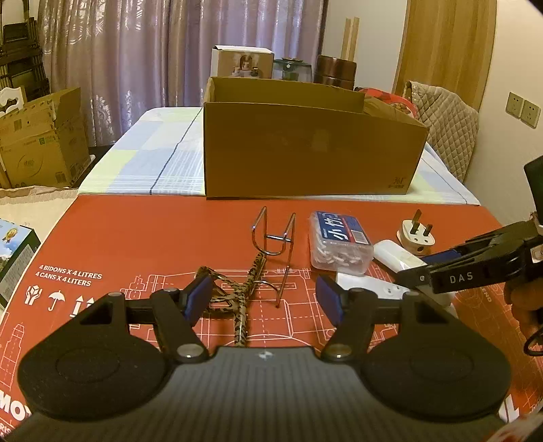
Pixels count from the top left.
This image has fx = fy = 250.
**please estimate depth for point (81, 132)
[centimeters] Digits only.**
92.6

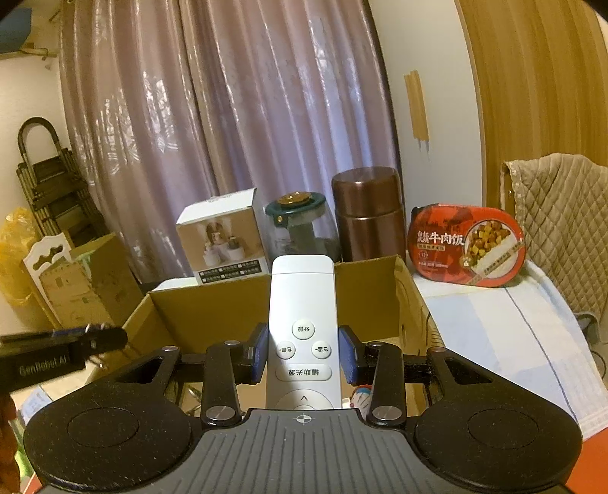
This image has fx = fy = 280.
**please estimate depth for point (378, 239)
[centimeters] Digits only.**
43.5

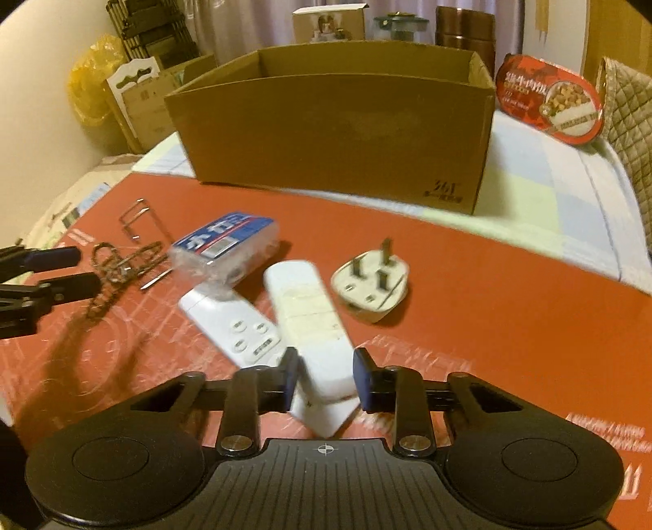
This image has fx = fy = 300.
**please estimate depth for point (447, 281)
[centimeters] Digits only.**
22.5

